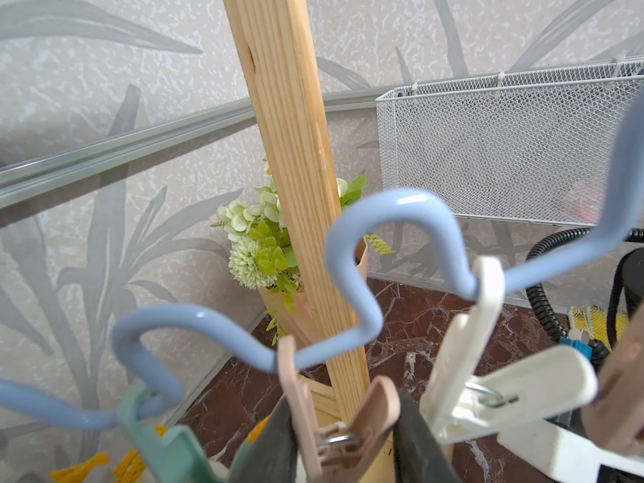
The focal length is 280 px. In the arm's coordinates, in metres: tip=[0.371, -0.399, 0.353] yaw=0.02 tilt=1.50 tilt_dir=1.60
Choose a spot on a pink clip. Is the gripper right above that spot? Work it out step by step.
Pink clip: at (374, 412)
Where the gripper would land: (346, 407)
Gap right in the picture ≈ 0.010 m
Gap up in the picture ≈ -0.012 m
Picture right, in the arm's axes = (cos(yaw), sin(yaw)) = (cos(0.02), sin(0.02)) = (1.000, 0.020)
Picture up, in the arm's axes = (-sin(yaw), cos(yaw)) = (-0.020, 1.000)
Move = gap right × picture right + gap up × picture up = 0.010 × (1.000, 0.020) + (-0.012) × (-0.020, 1.000) = (0.010, -0.012) m
Target = tip + move = (0.371, -0.399) + (0.010, -0.012) = (0.381, -0.411) m
Distance to move = √(0.010² + (-0.012)²) = 0.016 m
Lined up (within 0.02 m)? 0.016 < 0.02, so yes
